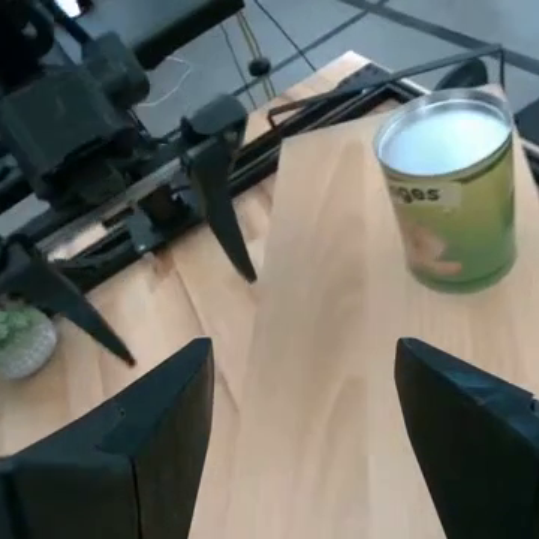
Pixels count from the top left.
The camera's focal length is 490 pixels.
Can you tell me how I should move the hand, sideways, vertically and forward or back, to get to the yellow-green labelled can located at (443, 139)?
right 3.2 inches, up 1.3 inches, forward 6.3 inches
